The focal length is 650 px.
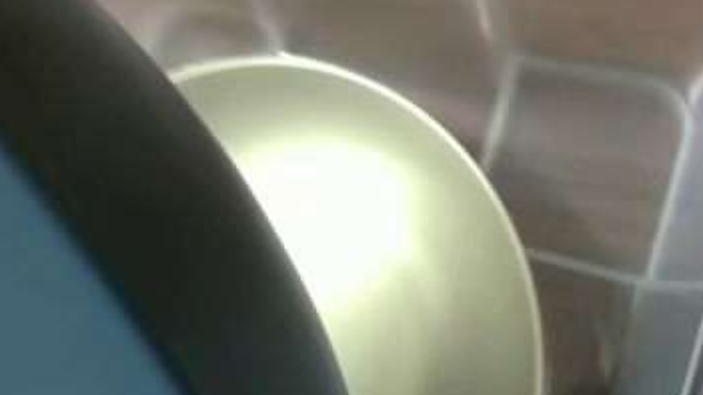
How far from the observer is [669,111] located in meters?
0.243

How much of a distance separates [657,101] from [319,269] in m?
0.144

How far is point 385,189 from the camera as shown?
0.249 m

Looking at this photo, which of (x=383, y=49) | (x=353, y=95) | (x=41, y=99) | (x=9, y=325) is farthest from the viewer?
(x=383, y=49)

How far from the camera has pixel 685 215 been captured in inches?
9.15

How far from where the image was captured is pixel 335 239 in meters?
0.256

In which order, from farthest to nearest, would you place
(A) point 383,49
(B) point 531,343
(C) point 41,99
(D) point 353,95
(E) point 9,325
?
1. (A) point 383,49
2. (D) point 353,95
3. (B) point 531,343
4. (E) point 9,325
5. (C) point 41,99

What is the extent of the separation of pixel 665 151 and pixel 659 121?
12 mm

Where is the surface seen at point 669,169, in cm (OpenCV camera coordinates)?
(11.8, -1.0, 23.8)

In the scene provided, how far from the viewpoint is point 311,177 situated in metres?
0.256

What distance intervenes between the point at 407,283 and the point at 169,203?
0.617 ft

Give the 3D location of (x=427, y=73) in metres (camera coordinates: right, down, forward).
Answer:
(0.032, -0.051, 0.273)

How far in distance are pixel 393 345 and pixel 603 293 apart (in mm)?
81

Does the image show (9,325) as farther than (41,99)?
Yes

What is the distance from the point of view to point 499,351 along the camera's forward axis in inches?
8.54

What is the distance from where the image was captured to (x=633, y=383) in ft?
0.736

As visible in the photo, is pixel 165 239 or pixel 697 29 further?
pixel 697 29

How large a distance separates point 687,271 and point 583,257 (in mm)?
36

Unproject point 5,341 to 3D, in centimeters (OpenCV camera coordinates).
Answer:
(-5.9, 2.5, 11.1)

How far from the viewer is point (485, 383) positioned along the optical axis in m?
0.218

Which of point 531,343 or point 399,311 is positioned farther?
point 399,311

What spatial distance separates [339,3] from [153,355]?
26.0 cm

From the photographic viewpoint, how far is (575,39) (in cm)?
25.9
